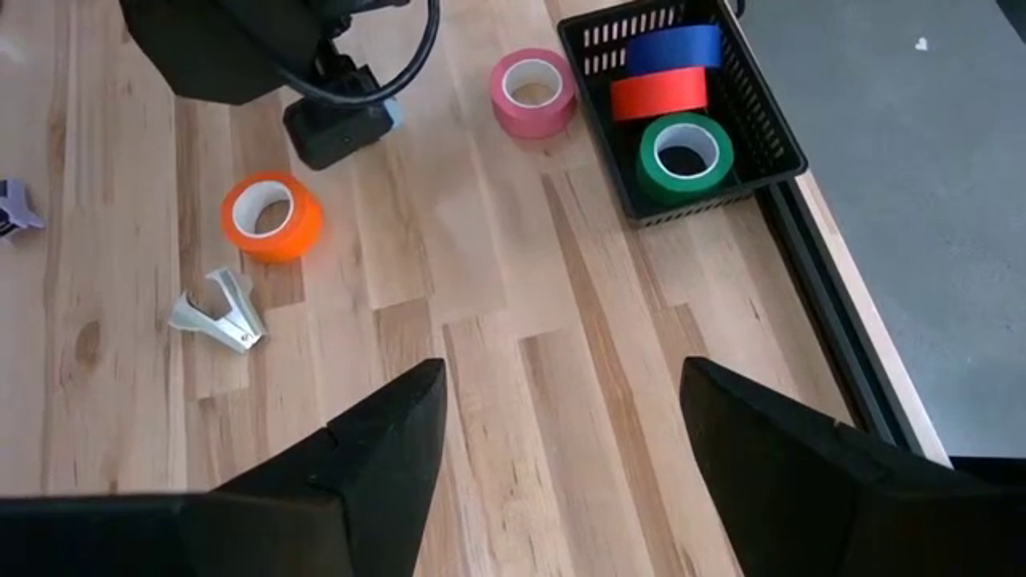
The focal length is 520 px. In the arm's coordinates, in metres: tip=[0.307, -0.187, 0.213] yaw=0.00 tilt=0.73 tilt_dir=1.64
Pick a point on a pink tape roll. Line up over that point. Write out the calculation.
Pink tape roll: at (533, 66)
Going straight down, the gripper lands at: (561, 450)
Error right in the image ≈ -0.015 m
Error up in the image ≈ 0.269 m
Image right, in the arm's axes = (cos(yaw), sin(yaw)) = (cos(0.00), sin(0.00)) = (1.000, 0.000)
Image up, in the arm's axes = (-sin(yaw), cos(yaw)) = (0.000, 1.000)
Move = error right × image right + error up × image up = -0.015 × (1.000, 0.000) + 0.269 × (0.000, 1.000) = (-0.015, 0.269) m
Goal = tip + move = (0.307, -0.187) + (-0.015, 0.269) = (0.292, 0.082) m
Length of the move = √((-0.015)² + 0.269²) = 0.269 m
Lined up already (within 0.02 m)? 0.269 ≥ 0.02, so no
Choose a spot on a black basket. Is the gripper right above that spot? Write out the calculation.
Black basket: at (597, 32)
Going straight down, the gripper lands at: (561, 450)
Error right in the image ≈ 0.031 m
Error up in the image ≈ 0.276 m
Image right, in the arm's axes = (cos(yaw), sin(yaw)) = (cos(0.00), sin(0.00)) = (1.000, 0.000)
Image up, in the arm's axes = (-sin(yaw), cos(yaw)) = (0.000, 1.000)
Move = error right × image right + error up × image up = 0.031 × (1.000, 0.000) + 0.276 × (0.000, 1.000) = (0.031, 0.276) m
Goal = tip + move = (0.307, -0.187) + (0.031, 0.276) = (0.338, 0.089) m
Length of the move = √(0.031² + 0.276²) = 0.278 m
Lined up (within 0.02 m)? 0.278 ≥ 0.02, so no
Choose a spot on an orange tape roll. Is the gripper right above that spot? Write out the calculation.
Orange tape roll: at (279, 246)
Going straight down, the gripper lands at: (561, 450)
Error right in the image ≈ -0.186 m
Error up in the image ≈ 0.129 m
Image right, in the arm's axes = (cos(yaw), sin(yaw)) = (cos(0.00), sin(0.00)) = (1.000, 0.000)
Image up, in the arm's axes = (-sin(yaw), cos(yaw)) = (0.000, 1.000)
Move = error right × image right + error up × image up = -0.186 × (1.000, 0.000) + 0.129 × (0.000, 1.000) = (-0.186, 0.129) m
Goal = tip + move = (0.307, -0.187) + (-0.186, 0.129) = (0.121, -0.058) m
Length of the move = √((-0.186)² + 0.129²) = 0.226 m
Lined up (within 0.02 m)? 0.226 ≥ 0.02, so no
